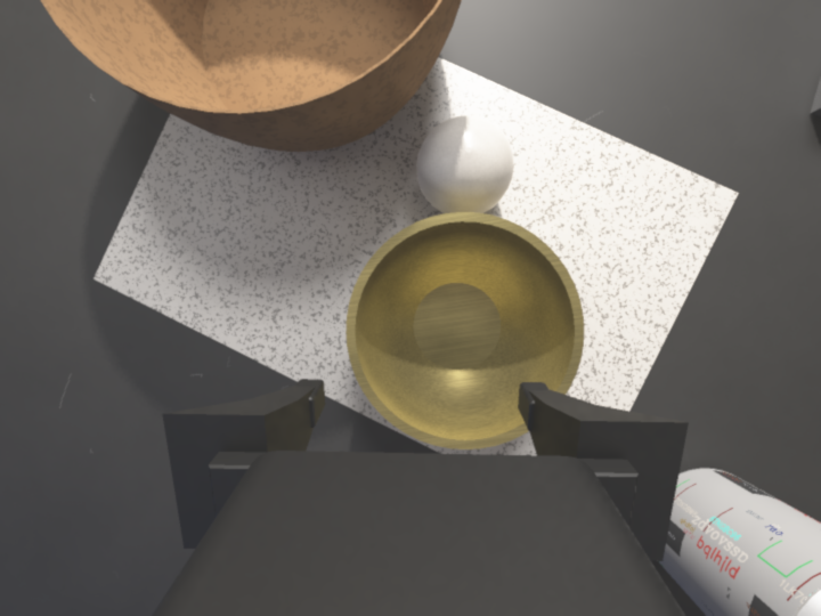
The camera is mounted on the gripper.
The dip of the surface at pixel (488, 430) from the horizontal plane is 85°.
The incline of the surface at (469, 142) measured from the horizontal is 9°.
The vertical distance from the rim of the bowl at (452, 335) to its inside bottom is 55 millimetres.
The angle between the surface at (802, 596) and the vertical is 1°.
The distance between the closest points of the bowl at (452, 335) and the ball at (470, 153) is 8 millimetres.
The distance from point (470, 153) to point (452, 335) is 112 millimetres.
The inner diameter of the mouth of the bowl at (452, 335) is 113 millimetres.
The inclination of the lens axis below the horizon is 87°.
